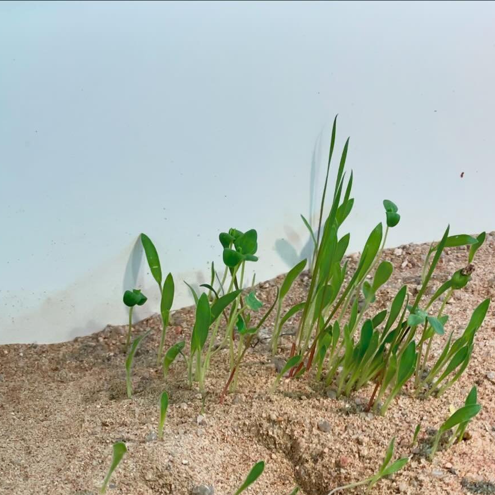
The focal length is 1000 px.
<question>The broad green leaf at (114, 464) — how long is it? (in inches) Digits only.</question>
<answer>0.8</answer>
